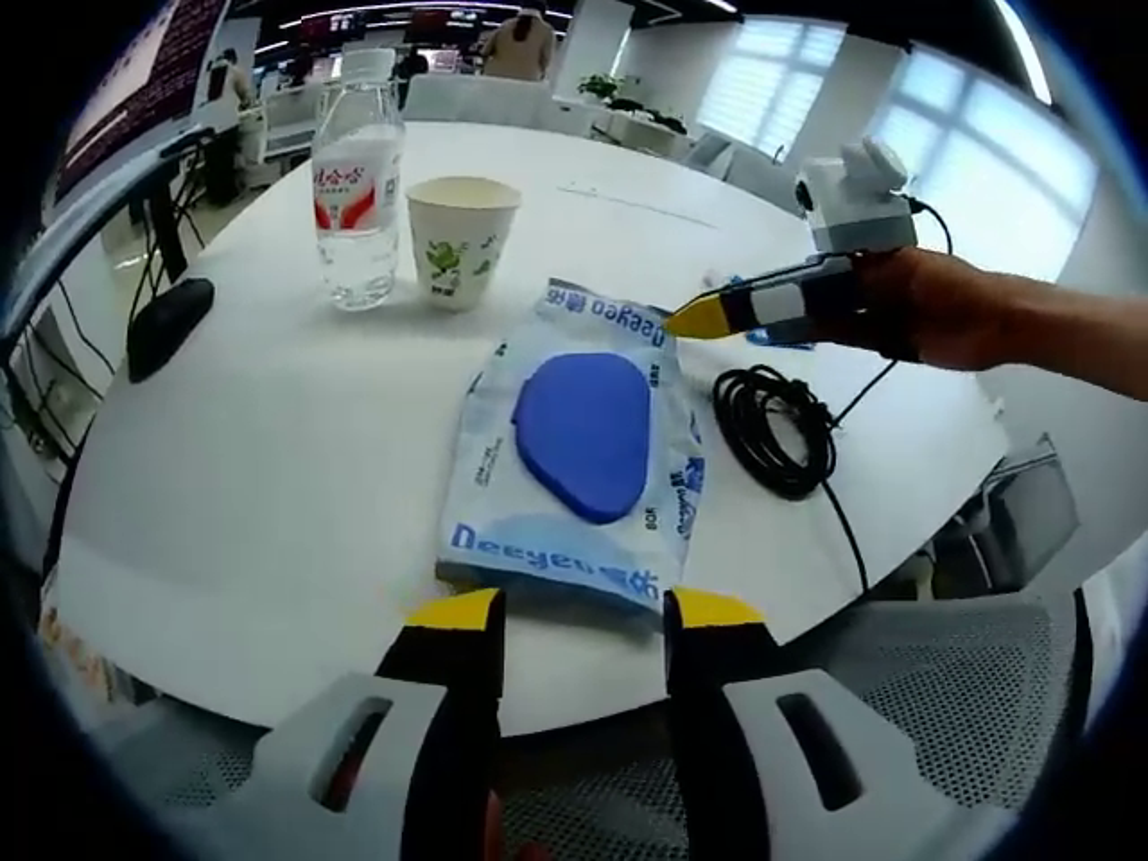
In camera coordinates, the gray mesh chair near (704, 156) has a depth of 2043 mm.
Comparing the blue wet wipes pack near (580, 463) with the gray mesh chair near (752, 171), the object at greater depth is the gray mesh chair.
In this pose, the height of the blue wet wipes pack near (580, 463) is 25 mm.
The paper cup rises 79 mm from the table.
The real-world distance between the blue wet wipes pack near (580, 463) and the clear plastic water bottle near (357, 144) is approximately 209 mm.
